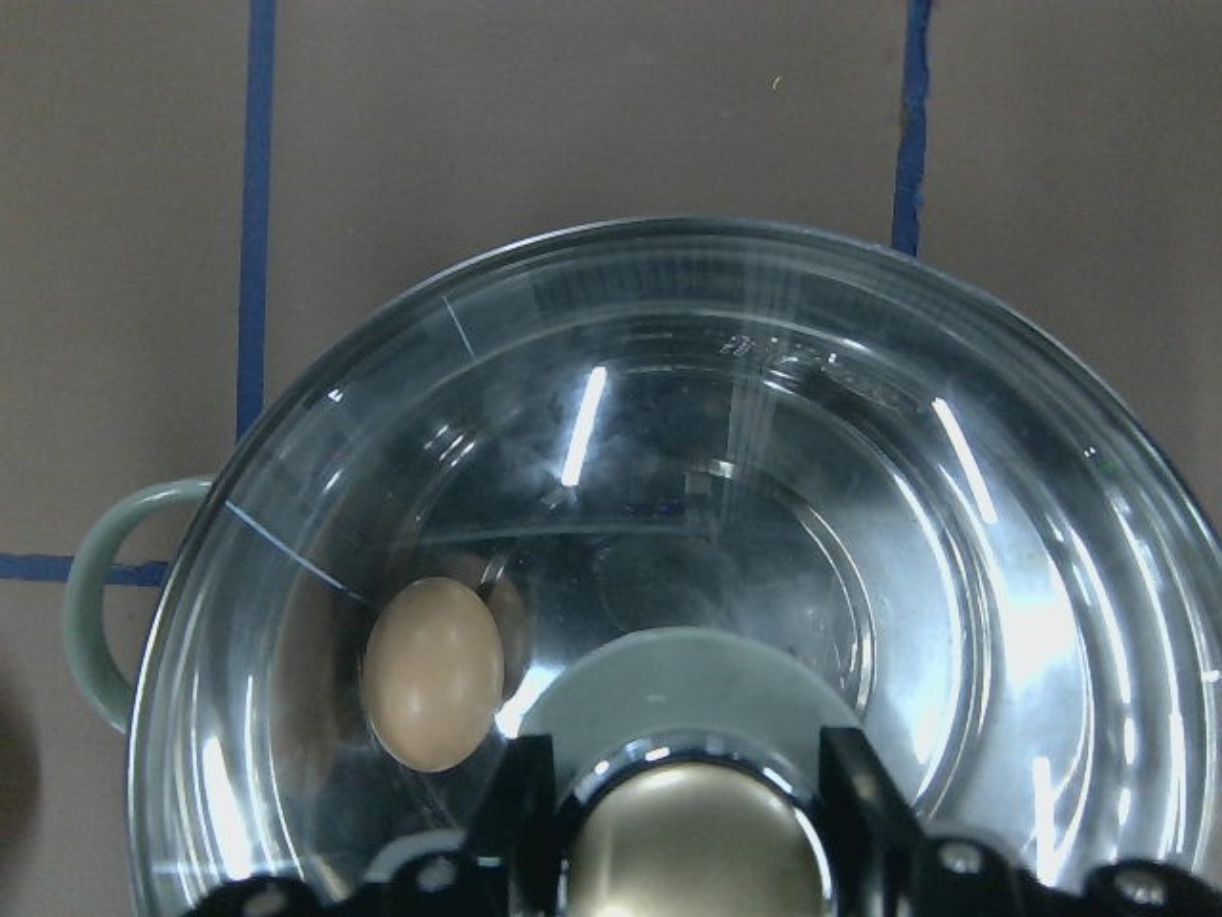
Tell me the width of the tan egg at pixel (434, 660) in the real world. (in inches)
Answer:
1.6in
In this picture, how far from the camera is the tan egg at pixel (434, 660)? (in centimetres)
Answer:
26.1cm
